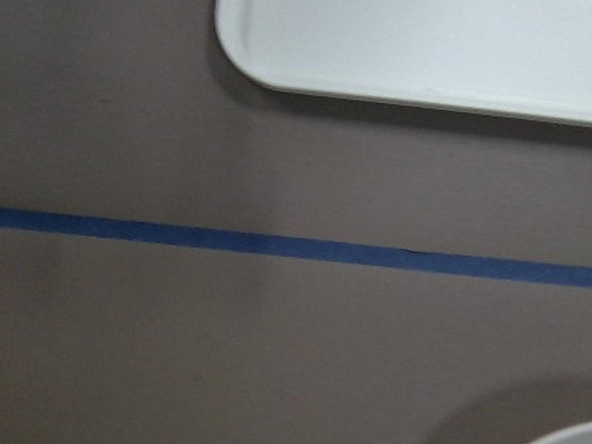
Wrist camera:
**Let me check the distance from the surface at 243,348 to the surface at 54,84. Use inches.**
6.4

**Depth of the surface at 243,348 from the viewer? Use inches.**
11.5

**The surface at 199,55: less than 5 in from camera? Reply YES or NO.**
NO

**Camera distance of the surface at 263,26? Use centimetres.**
31.4

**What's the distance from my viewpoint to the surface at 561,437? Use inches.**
10.4

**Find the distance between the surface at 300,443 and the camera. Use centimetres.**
28.7

